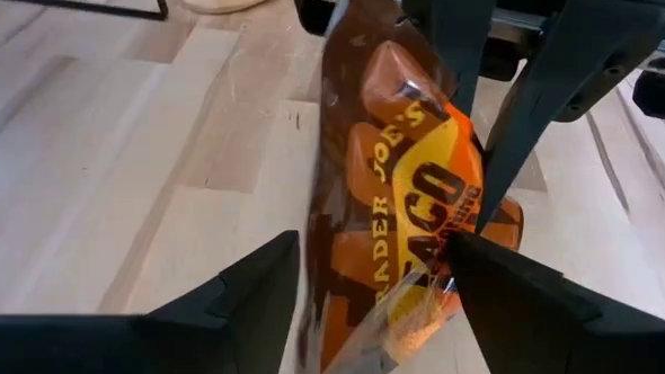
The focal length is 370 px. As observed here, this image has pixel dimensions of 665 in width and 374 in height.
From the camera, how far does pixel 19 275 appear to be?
0.167 metres

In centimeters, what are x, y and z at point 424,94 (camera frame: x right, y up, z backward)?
(2.8, 2.8, -10.9)

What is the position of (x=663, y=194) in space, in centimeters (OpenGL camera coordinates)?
(21.1, -0.5, -22.9)

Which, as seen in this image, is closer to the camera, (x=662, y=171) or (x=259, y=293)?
(x=259, y=293)

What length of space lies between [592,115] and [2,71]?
432 mm

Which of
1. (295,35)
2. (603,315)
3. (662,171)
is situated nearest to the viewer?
(603,315)

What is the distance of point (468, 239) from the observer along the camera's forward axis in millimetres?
96

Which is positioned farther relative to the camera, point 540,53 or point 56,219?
point 56,219

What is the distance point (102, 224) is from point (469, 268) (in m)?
0.180

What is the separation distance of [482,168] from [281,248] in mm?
65

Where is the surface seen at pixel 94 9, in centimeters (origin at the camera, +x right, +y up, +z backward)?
(-20.7, 15.4, -31.3)

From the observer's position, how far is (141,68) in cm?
26.8

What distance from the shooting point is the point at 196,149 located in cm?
22.3

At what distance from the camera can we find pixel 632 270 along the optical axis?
0.193m

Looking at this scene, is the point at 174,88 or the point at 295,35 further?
the point at 295,35

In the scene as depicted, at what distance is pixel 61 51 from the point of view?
273mm

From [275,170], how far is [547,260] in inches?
6.23

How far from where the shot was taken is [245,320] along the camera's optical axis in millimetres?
65

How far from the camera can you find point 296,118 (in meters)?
0.246

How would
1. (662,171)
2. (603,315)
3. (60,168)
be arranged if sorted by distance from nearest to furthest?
(603,315)
(60,168)
(662,171)

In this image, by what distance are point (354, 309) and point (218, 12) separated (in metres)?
0.309

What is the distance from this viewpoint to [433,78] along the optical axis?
11.0cm

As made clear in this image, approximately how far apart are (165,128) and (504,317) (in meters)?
0.220
